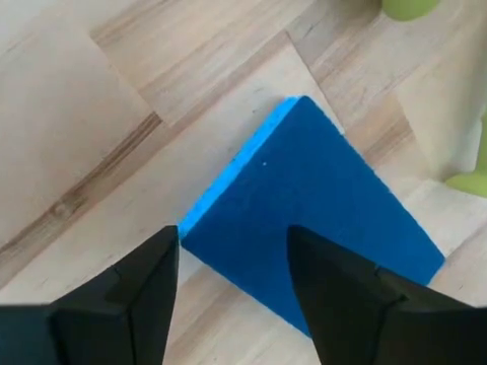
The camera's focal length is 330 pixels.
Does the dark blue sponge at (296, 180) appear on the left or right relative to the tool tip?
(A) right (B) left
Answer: A
